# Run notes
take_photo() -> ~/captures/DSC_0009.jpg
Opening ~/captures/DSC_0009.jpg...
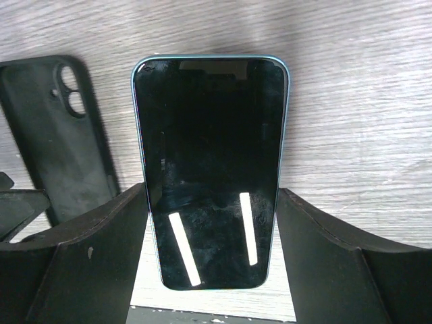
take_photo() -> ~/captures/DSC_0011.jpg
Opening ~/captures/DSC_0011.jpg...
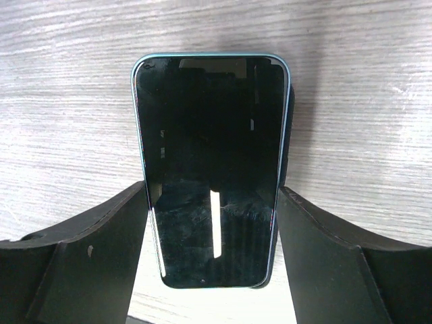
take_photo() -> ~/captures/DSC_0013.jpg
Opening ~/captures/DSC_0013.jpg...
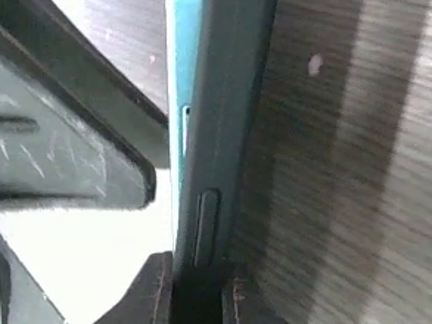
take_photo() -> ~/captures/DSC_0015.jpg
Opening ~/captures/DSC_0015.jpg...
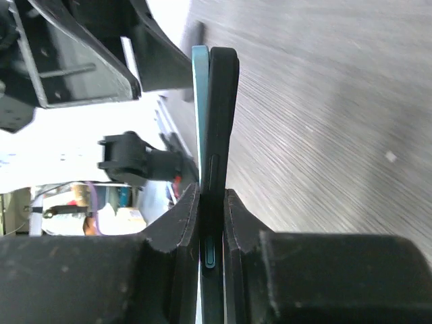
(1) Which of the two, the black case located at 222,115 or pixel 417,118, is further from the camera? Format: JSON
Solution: {"value": "pixel 417,118"}
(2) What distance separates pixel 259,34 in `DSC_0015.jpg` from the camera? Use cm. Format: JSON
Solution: {"value_cm": 33.3}
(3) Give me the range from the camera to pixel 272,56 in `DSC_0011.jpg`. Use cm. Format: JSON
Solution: {"value_cm": 11.2}
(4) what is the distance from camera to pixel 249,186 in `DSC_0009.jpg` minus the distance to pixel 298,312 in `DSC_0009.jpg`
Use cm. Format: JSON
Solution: {"value_cm": 2.9}
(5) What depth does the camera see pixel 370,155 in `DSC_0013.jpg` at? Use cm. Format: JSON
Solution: {"value_cm": 14.2}
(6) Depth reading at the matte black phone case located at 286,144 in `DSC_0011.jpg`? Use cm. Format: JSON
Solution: {"value_cm": 13.1}
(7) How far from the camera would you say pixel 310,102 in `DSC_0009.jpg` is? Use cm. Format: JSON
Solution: {"value_cm": 15.6}
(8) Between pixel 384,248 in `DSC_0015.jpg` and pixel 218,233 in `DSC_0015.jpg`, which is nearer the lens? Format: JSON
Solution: {"value": "pixel 384,248 in `DSC_0015.jpg`"}
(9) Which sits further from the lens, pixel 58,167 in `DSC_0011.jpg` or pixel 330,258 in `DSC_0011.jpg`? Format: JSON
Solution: {"value": "pixel 58,167 in `DSC_0011.jpg`"}
